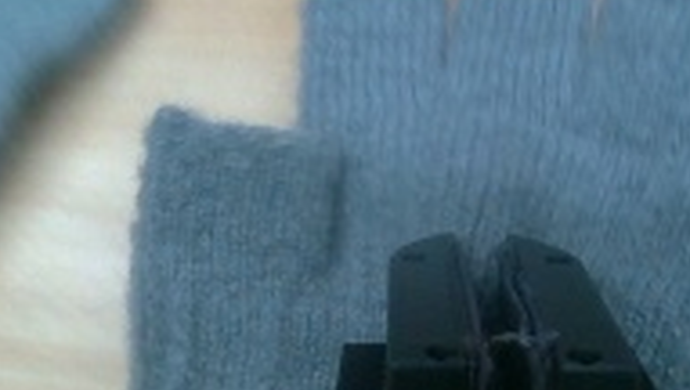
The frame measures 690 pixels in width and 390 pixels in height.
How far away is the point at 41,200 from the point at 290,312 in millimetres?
87

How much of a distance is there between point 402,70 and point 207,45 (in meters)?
0.081

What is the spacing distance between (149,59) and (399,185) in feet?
0.323

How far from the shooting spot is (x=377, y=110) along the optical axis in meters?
0.115

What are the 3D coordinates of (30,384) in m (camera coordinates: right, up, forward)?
(-0.057, -0.035, 0.145)

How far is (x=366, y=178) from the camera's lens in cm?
10.9

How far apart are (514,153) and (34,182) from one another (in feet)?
0.361

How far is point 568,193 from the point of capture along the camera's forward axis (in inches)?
4.00

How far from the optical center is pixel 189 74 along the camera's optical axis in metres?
0.181

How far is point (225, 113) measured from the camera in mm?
173

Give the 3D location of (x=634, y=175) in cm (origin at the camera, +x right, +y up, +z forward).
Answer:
(3.8, 0.3, 10.1)

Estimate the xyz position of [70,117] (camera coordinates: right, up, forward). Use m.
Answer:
(-0.060, 0.017, 0.179)

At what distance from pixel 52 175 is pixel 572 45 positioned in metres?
0.113

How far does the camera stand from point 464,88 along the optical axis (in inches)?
4.36

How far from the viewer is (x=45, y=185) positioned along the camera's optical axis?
0.557ft

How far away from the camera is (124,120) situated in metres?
0.177

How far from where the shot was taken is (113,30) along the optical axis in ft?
0.630
